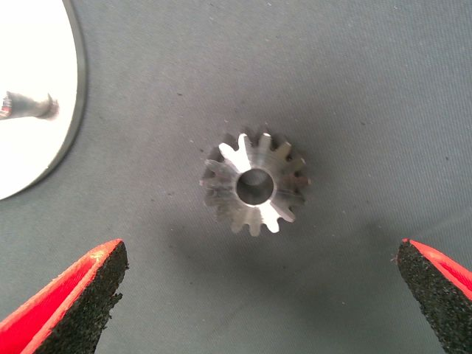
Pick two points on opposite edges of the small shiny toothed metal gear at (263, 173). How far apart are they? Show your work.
True size ≈ 3.8 cm
Edge pixels: (226, 218), (289, 144)
Apparent size = √((289 - 226)² + (218 - 144)²) = 97 px
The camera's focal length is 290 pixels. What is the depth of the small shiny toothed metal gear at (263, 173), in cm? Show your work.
Distance = focal length · true size / apparent size = 290 · 3.8 / 97 = 11.4 cm
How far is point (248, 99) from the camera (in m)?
0.120
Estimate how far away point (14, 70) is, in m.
0.109
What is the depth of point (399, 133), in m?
0.125
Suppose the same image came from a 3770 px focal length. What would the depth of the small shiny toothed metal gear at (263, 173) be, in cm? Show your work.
Distance = focal length · true size / apparent size = 3770 · 3.8 / 97 = 147.7 cm
